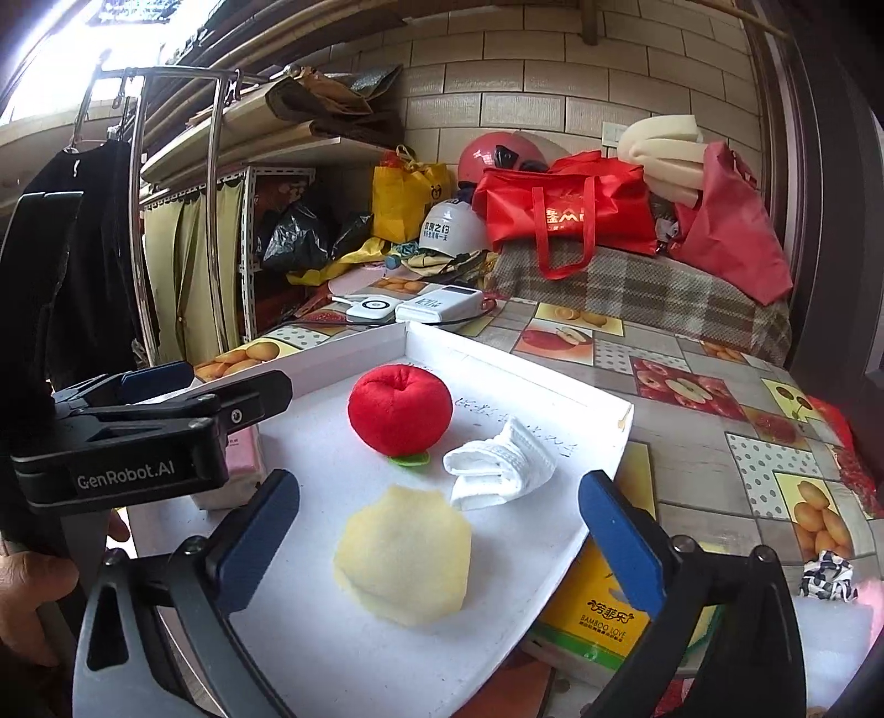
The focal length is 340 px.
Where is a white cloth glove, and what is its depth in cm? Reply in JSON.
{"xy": [498, 469], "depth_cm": 16.1}
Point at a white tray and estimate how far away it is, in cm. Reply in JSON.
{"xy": [342, 472], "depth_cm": 21.1}
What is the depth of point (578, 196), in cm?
59.6
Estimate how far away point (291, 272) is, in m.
1.07
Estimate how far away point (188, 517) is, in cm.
15.7
